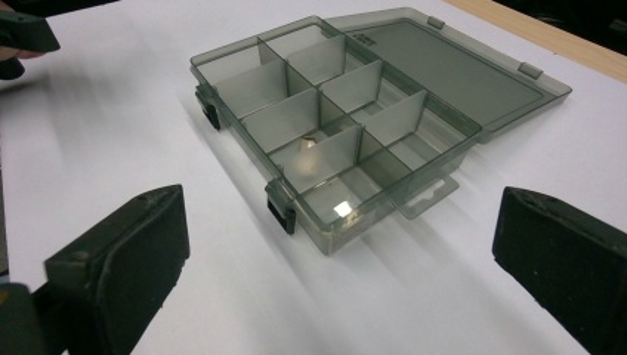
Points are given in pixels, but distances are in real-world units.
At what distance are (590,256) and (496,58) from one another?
318 millimetres

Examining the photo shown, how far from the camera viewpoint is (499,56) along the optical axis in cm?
32.0

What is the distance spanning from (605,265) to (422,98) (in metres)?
0.189

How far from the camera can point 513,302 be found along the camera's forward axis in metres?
0.182

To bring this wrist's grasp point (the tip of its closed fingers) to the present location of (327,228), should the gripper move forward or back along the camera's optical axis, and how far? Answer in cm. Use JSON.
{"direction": "forward", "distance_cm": 5.6}

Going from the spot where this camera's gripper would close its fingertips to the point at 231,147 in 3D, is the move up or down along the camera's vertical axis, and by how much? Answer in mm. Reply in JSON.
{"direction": "up", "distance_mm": 31}

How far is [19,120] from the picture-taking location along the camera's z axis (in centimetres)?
28.7

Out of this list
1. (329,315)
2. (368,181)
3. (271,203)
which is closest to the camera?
(329,315)

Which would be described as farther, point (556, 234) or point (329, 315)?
point (329, 315)

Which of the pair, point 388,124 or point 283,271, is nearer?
point 283,271

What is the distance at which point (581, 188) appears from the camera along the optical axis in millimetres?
229

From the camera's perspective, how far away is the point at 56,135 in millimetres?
275

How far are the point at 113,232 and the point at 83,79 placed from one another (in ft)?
1.132

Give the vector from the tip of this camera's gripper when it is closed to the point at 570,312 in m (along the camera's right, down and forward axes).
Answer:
(0.048, 0.023, -0.042)

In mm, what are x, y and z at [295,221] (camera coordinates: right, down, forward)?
(-11, 27, 197)

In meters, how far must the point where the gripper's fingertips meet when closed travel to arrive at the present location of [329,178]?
0.121

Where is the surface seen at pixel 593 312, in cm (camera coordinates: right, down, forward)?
(5.8, 2.8, 6.6)

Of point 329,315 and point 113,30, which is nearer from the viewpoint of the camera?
point 329,315

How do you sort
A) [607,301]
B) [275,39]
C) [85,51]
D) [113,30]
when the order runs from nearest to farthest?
1. [607,301]
2. [275,39]
3. [85,51]
4. [113,30]

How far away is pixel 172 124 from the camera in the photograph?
27.9 cm

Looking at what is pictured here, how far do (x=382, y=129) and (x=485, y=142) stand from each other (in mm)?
93

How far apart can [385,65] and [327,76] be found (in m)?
0.064

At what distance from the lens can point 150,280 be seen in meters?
0.069

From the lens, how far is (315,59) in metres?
0.282

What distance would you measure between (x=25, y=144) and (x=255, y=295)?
243 millimetres

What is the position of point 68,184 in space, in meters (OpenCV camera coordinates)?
(-0.185, 0.005, 0.241)

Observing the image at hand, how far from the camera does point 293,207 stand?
0.190 m
